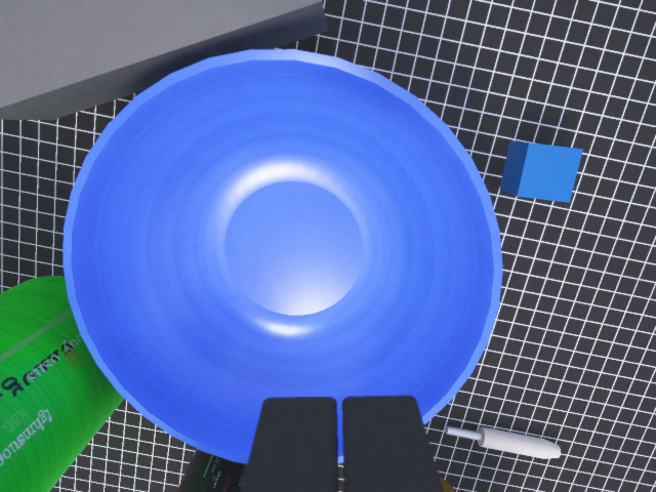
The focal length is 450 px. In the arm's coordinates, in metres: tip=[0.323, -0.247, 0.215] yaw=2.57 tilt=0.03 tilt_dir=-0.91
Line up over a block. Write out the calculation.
Block: pixel (127, 45)
Going straight down, the gripper lands at: (343, 242)
Gap right in the image ~ -0.067 m
Gap up in the image ~ 0.076 m
Image right, in the arm's axes = (cos(yaw), sin(yaw)) = (cos(2.57), sin(2.57)) = (-0.841, 0.541)
Image up, in the arm's axes = (-sin(yaw), cos(yaw)) = (-0.541, -0.841)
Move = gap right * image right + gap up * image up = -0.067 * (-0.841, 0.541) + 0.076 * (-0.541, -0.841) = (0.015, -0.100) m
Goal = tip + move = (0.323, -0.247) + (0.015, -0.100) = (0.338, -0.347) m
Length of the move = sqrt(0.015**2 + (-0.100)**2) = 0.101 m
Lined up before moving (within 0.02 m)? 0.101 >= 0.02, so no
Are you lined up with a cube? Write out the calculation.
Cube: pixel (540, 171)
Going straight down, the gripper lands at: (343, 242)
Gap right in the image ~ 0.076 m
Gap up in the image ~ 0.031 m
Image right, in the arm's axes = (cos(yaw), sin(yaw)) = (cos(2.57), sin(2.57)) = (-0.841, 0.541)
Image up, in the arm's axes = (-sin(yaw), cos(yaw)) = (-0.541, -0.841)
Move = gap right * image right + gap up * image up = 0.076 * (-0.841, 0.541) + 0.031 * (-0.541, -0.841) = (-0.081, 0.015) m
Goal = tip + move = (0.323, -0.247) + (-0.081, 0.015) = (0.242, -0.232) m
Length of the move = sqrt((-0.081)**2 + 0.015**2) = 0.082 m
Lined up (within 0.02 m)? 0.082 >= 0.02, so no
